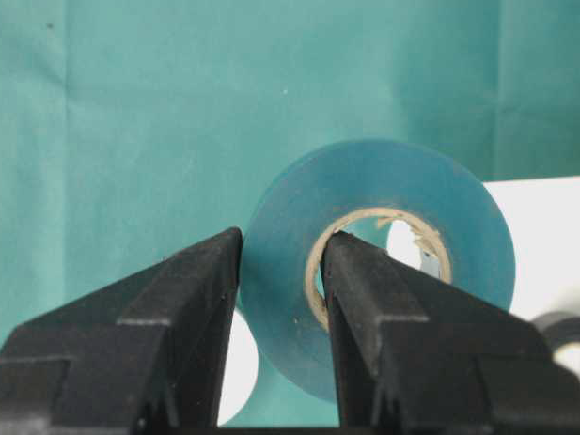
Query: Could you tell me how far apart pixel (233, 374) and pixel (115, 14) really are?
[1] 14.2 cm
[2] 28.8 cm
[3] 20.2 cm
Result: 3
Query: dist pixel (220, 73) to pixel (523, 186)?
[1] 17.1 cm
[2] 25.5 cm
Result: 1
Query: Depth reading at pixel (523, 186)?
[1] 68.1 cm
[2] 146.4 cm
[3] 31.7 cm
Result: 3
Query: How far are pixel (424, 174) and pixel (411, 324) from each other?
[1] 13.4 cm
[2] 3.0 cm
[3] 6.3 cm
Result: 3
Query: Which is nearest the camera out of pixel (424, 174) and pixel (115, 14)?
[1] pixel (115, 14)
[2] pixel (424, 174)
Result: 2
Query: Camera-to-pixel (233, 374) range?
[1] 7.3 cm
[2] 32.7 cm
[3] 15.4 cm
Result: 2
Query: Which is nearer to us in this shot, pixel (220, 73) or pixel (411, 324)?
[1] pixel (411, 324)
[2] pixel (220, 73)
Result: 1
